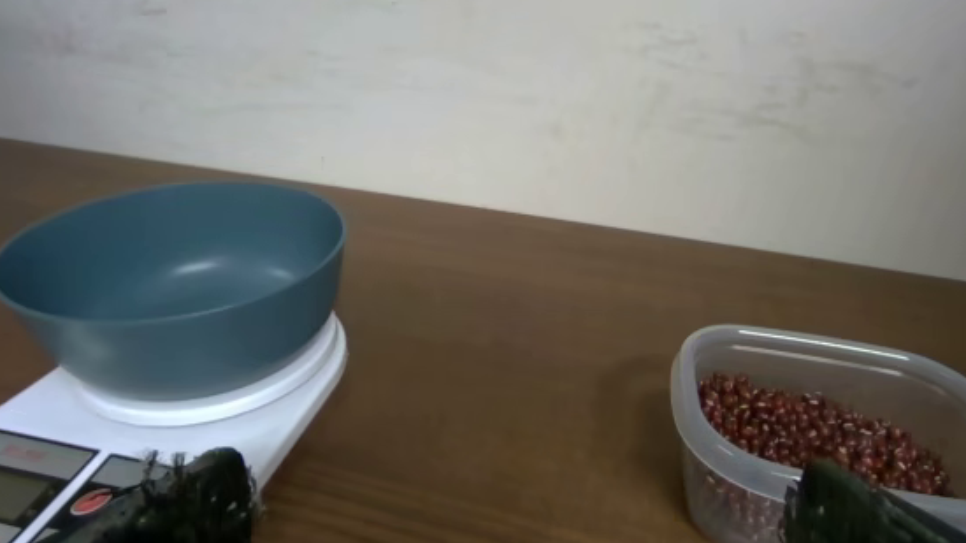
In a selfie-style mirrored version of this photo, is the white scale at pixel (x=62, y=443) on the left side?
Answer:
No.
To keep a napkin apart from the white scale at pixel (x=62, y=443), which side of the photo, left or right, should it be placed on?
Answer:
Right.
